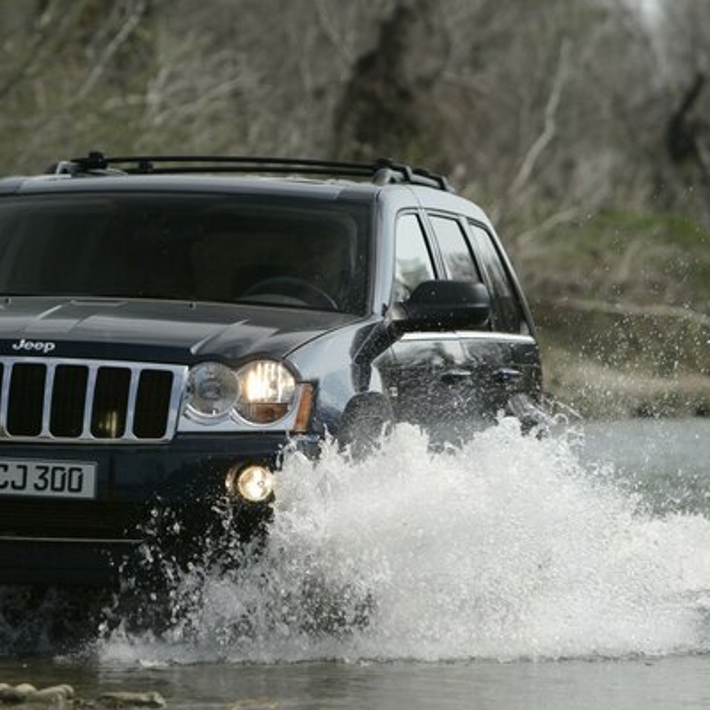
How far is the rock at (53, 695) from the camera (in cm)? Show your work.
Edges: (25, 694), (73, 700)
Actual size ~ 13.1 cm
Apparent size = sqrt((73 - 25)**2 + (700 - 694)**2) = 48 px
Focal length ~ 5400 px
Depth = focal length * actual size / apparent size = 5400 * 13.1 / 48 = 1473.8 cm
